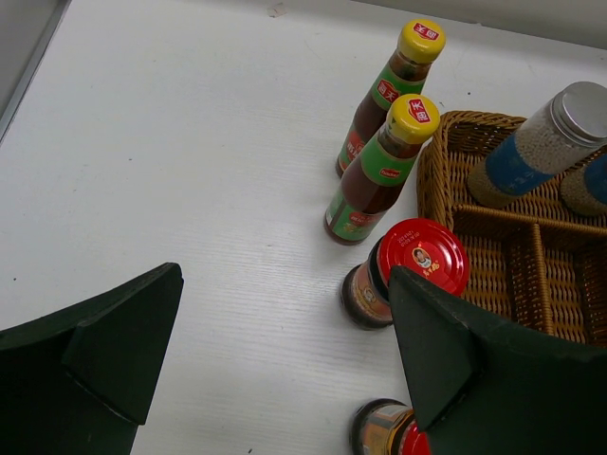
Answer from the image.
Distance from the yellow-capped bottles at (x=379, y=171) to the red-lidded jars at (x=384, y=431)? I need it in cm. 18.7 centimetres.
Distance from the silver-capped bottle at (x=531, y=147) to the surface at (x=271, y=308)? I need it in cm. 28.7 centimetres.
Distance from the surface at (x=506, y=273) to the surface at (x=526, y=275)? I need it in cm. 3.1 centimetres.
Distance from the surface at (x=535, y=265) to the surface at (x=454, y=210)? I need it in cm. 9.4 centimetres.
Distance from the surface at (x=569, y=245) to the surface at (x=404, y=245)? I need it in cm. 27.0 centimetres.
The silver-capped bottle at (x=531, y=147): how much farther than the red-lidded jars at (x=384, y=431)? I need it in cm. 7.9 centimetres.
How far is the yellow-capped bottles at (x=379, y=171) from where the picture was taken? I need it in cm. 28.0 centimetres.
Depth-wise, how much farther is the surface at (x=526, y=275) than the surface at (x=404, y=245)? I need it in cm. 11.1 centimetres.
